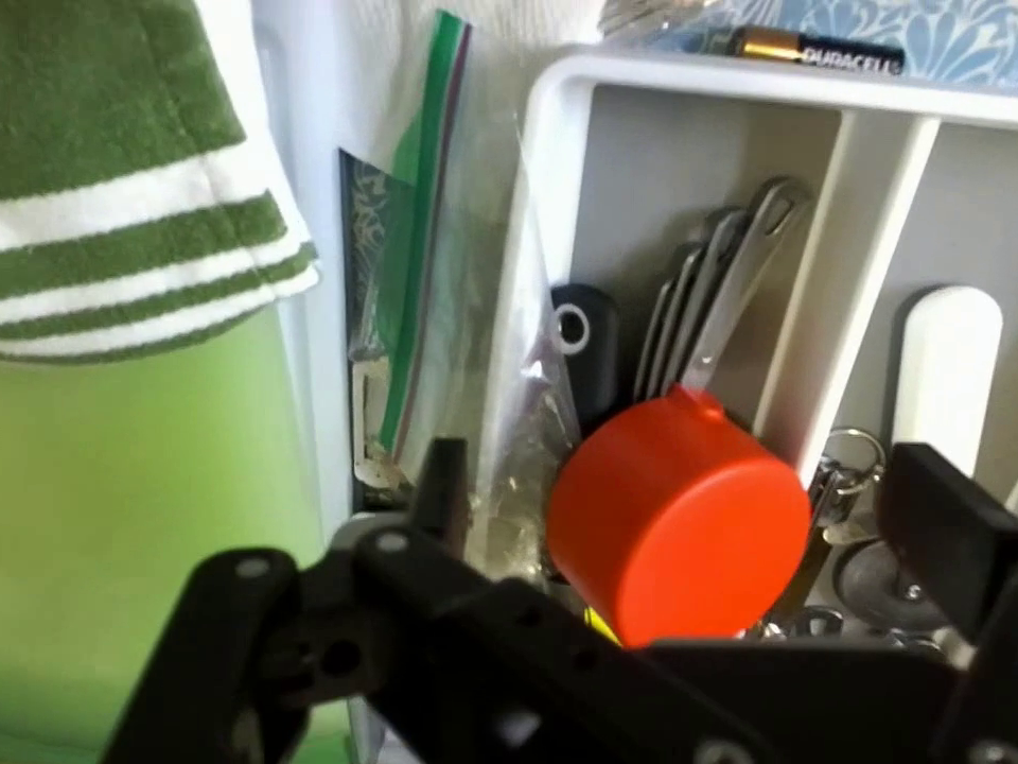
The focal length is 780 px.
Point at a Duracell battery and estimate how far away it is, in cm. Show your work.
Position in the image: (757, 40)
Endpoints: (732, 39), (903, 61)
Apparent size = √((903 - 732)² + (61 - 39)²) = 172 px
True size ≈ 5.2 cm
Distance = focal length · true size / apparent size = 780 · 5.2 / 172 = 23.6 cm
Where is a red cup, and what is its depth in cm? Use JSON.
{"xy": [677, 505], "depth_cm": 24.9}
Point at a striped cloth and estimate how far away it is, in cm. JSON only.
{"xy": [74, 229], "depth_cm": 18.8}
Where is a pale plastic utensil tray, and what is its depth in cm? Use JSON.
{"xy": [1007, 194], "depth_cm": 25.5}
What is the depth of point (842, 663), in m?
0.09
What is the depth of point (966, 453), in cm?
29.7
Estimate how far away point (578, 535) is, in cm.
27.1
